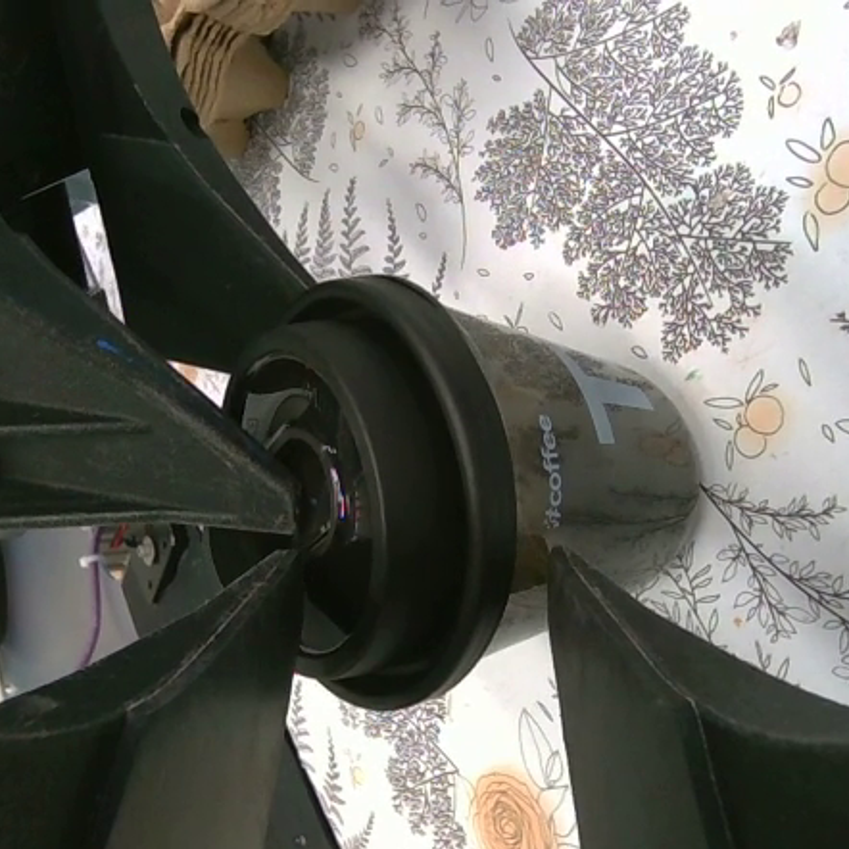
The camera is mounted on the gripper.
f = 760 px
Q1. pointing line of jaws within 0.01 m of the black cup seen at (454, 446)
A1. no

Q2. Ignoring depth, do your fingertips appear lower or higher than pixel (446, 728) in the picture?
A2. higher

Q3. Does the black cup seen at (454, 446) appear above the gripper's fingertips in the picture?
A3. yes

